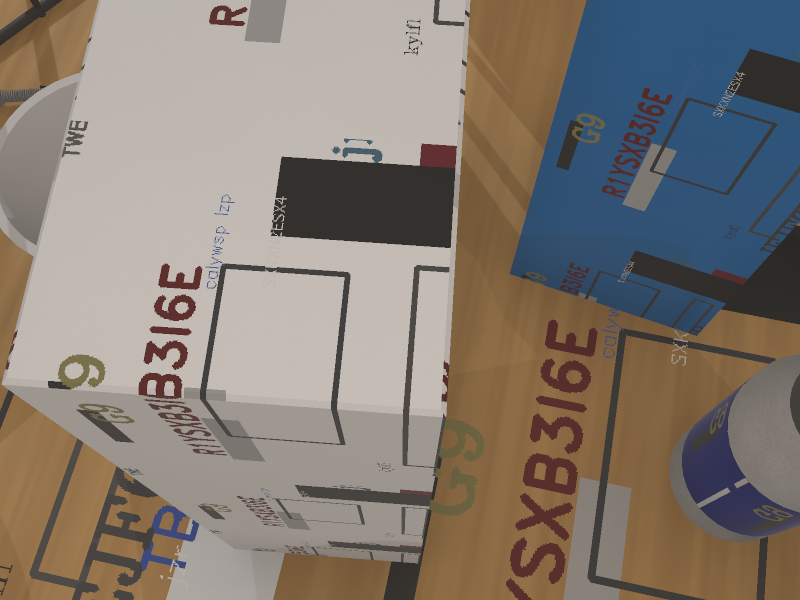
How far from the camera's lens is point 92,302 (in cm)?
12.8

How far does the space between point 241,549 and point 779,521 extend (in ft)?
0.553

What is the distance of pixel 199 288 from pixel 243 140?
0.025 m

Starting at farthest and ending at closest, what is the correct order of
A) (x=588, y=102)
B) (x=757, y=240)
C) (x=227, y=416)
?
(x=757, y=240), (x=588, y=102), (x=227, y=416)

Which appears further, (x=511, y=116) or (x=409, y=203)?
(x=511, y=116)

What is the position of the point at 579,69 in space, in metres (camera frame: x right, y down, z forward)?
(0.044, -0.056, 0.220)

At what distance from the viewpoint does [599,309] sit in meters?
0.333

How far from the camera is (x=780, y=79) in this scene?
0.199 meters

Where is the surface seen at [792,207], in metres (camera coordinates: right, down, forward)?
(0.104, -0.025, 0.239)

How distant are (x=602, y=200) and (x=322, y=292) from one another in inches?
6.31

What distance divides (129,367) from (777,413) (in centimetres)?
17.6

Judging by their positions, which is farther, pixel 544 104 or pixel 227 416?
pixel 544 104

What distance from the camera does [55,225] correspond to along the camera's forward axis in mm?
132

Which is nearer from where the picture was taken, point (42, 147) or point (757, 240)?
point (757, 240)

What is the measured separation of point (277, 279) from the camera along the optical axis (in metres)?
0.129

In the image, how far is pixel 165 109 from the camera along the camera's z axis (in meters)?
0.140

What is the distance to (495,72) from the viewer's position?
14.66 inches

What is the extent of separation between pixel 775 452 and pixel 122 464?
6.46 inches

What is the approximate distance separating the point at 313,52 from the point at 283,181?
24mm

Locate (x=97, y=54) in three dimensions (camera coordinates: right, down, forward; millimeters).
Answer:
(-49, -39, 144)

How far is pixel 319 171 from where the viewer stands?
13.6 centimetres

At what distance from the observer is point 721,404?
27.3 cm

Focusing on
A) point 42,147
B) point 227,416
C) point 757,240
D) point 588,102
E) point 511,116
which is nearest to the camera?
point 227,416
